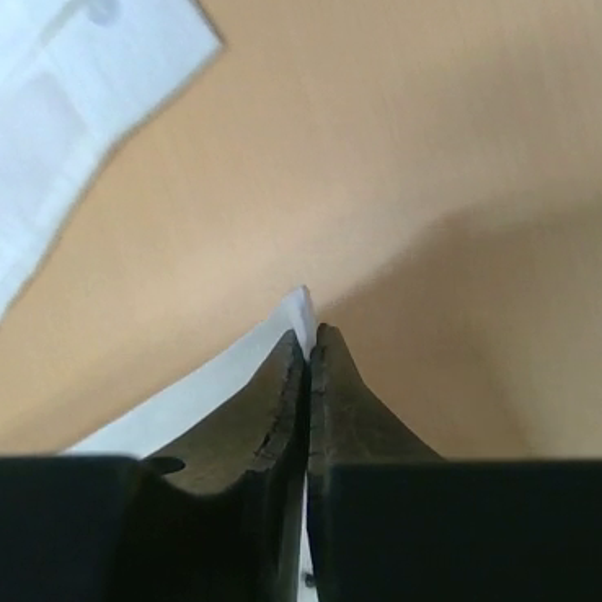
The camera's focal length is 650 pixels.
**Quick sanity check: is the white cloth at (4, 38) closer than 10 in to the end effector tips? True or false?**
true

